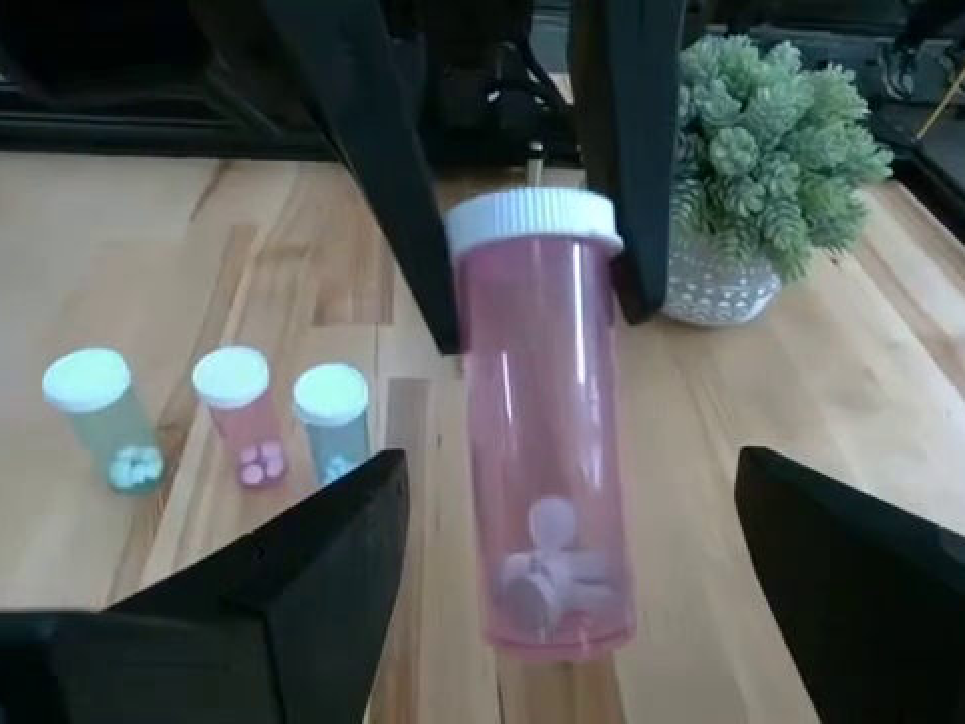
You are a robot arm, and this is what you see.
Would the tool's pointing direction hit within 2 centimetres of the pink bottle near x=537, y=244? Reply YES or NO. NO
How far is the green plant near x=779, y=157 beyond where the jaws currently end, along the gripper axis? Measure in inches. 8.4
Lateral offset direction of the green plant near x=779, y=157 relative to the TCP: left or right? right
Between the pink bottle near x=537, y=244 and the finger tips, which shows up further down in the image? the finger tips
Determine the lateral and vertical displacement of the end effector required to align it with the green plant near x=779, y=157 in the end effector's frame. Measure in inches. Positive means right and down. [4.1, -1.5]
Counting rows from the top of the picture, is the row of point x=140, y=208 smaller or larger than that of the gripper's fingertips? smaller
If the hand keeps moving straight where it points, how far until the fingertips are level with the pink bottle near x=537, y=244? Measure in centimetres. 1.1
